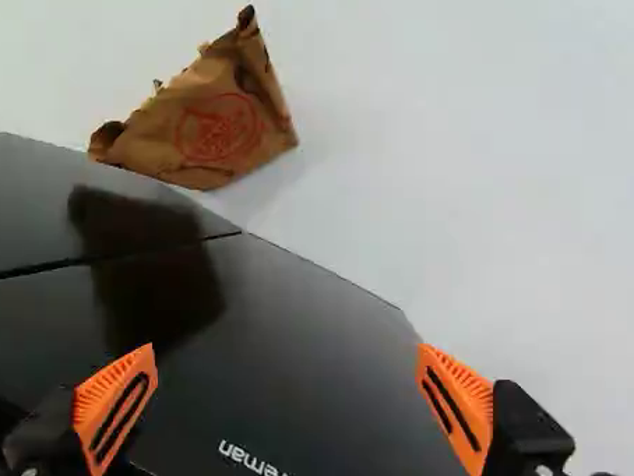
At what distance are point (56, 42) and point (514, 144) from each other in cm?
126.3

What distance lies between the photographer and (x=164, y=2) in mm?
918

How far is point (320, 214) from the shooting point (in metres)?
0.920

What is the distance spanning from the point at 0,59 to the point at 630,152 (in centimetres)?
171.6

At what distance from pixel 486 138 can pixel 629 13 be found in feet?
1.300

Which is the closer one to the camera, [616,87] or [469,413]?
[469,413]

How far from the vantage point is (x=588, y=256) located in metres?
0.885

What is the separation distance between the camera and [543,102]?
87.3cm

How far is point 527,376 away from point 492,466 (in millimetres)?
972

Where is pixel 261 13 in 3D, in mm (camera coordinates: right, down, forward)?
(-143, -561, 903)

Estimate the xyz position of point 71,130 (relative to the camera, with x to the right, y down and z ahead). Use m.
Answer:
(-0.729, -0.320, 0.967)

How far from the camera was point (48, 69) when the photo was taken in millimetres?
957

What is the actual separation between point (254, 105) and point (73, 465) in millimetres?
736

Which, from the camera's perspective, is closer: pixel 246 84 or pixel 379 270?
pixel 246 84

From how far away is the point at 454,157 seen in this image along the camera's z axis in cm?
89.0

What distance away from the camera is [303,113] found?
2.989 ft

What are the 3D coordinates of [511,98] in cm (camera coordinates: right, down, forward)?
(45.2, -32.2, 87.6)

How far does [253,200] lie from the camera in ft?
3.062

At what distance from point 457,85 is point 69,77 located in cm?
105.4

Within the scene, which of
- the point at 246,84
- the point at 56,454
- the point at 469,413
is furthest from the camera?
the point at 246,84

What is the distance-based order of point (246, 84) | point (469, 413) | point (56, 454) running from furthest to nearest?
1. point (246, 84)
2. point (469, 413)
3. point (56, 454)

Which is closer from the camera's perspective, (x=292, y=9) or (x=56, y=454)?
(x=56, y=454)

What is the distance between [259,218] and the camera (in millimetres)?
934
